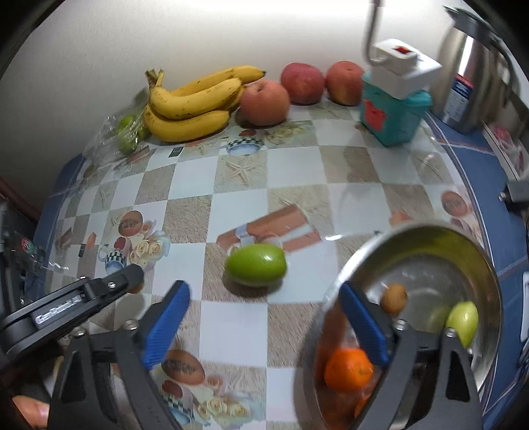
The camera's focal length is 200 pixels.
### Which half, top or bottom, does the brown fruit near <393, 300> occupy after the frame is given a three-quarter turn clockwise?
top

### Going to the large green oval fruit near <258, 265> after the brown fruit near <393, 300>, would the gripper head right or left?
left

